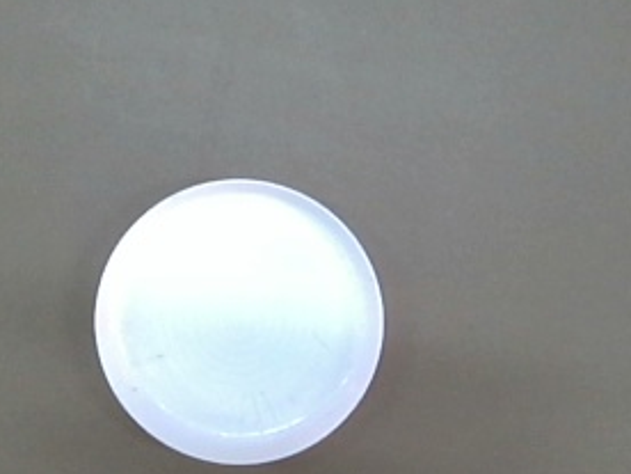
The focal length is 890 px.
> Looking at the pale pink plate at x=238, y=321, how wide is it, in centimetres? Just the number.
18.7
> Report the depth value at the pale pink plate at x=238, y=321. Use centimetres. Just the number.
57.8
